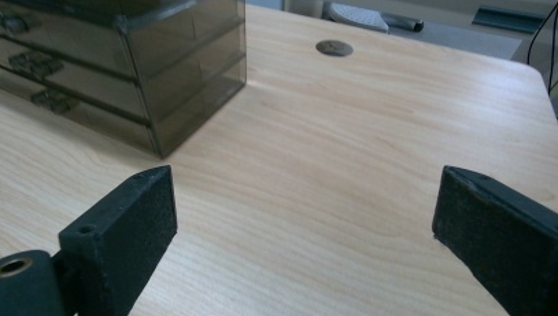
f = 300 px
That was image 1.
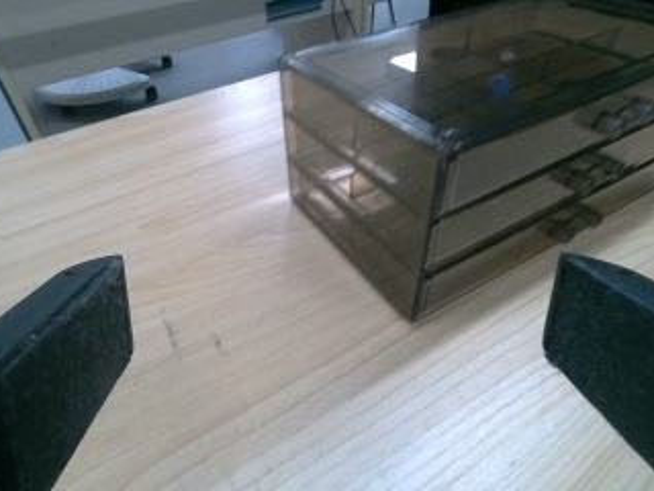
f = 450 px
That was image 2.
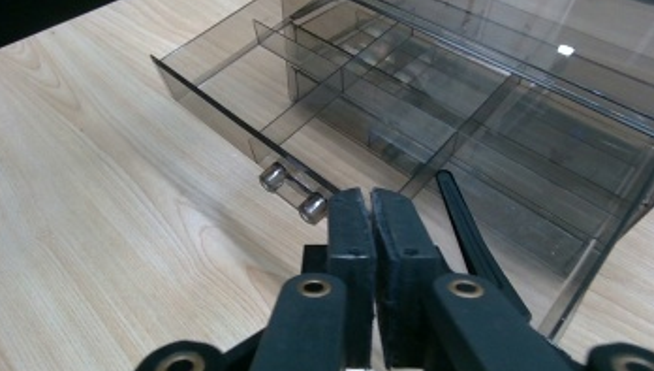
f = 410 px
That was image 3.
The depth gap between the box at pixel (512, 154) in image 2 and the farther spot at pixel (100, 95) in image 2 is 137.9 cm.
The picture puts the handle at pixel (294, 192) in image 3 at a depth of 17.7 cm.
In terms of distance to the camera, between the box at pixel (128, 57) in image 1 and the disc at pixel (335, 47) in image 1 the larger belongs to the disc.
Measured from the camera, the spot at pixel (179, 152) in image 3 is 30.0 cm away.
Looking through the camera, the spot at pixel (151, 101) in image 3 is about 33.7 cm away.
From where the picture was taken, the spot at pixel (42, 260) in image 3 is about 24.6 cm away.
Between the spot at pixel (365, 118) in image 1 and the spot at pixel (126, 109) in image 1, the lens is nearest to the spot at pixel (126, 109) in image 1.
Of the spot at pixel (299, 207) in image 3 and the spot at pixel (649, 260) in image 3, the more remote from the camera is the spot at pixel (649, 260) in image 3.
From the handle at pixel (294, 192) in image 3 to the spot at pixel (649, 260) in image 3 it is 21.8 cm.
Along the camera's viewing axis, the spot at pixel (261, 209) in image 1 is 21.1 cm out.
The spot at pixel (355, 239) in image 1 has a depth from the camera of 19.7 cm.
